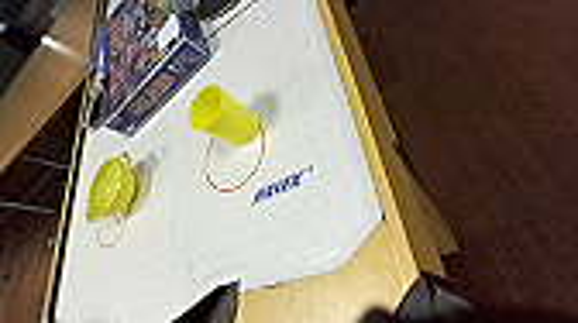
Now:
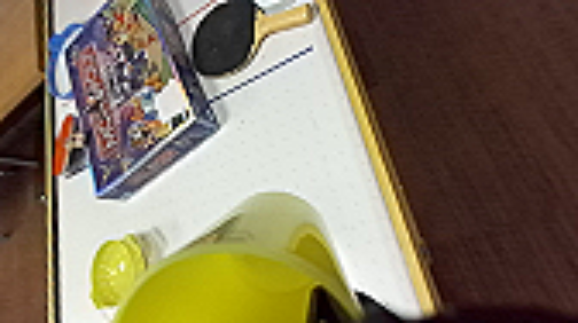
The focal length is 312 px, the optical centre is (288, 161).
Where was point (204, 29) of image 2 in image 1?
out of view
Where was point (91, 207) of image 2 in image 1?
[105, 151]
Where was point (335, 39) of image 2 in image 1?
out of view
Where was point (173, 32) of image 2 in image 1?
out of view
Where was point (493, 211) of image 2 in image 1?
[531, 195]
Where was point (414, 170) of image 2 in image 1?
[439, 157]
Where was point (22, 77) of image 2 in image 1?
[78, 68]
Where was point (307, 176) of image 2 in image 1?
[277, 74]
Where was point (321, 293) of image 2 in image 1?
on the gripper
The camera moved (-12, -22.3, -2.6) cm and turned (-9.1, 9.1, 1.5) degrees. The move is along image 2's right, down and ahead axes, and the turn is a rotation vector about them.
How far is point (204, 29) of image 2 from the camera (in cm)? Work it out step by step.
In image 1: out of view, so can't triangulate
Estimated depth ≈ 59.0 cm
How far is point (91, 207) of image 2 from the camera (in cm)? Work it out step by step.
In image 1: (105, 151)
Lens distortion: small
Without the rotation = (105, 151) rotated by (9.1, -9.1, -1.5) degrees = (26, 103)
Disparity in y = 103 - 207 = -104 px
Pixels from centre = 103 - 161 = -58 px
Depth = (focal length * move down - pixels from centre * move ahead) / disparity = (312 * (-22.3) - (-58) * (-2.6)) / (-104) = (-6957.6 - 150.8) / (-104) = -7108.4 / (-104) = 68.3 cm
